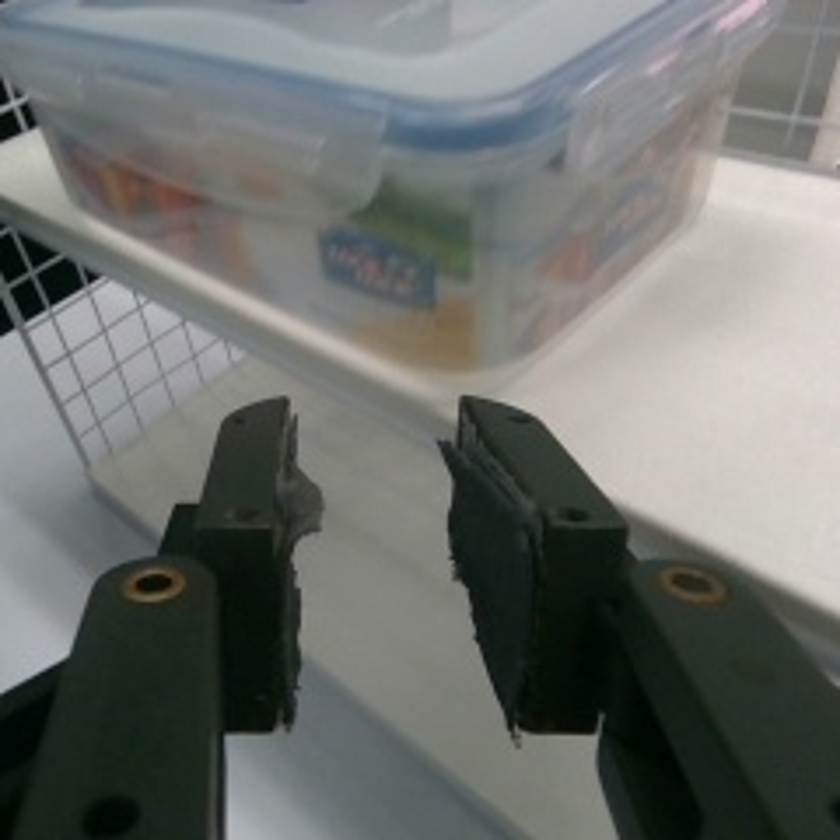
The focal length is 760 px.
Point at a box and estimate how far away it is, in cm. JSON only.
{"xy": [418, 162], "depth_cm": 13.2}
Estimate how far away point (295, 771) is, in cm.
31.8
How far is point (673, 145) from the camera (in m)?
0.176
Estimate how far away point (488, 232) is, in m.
0.143
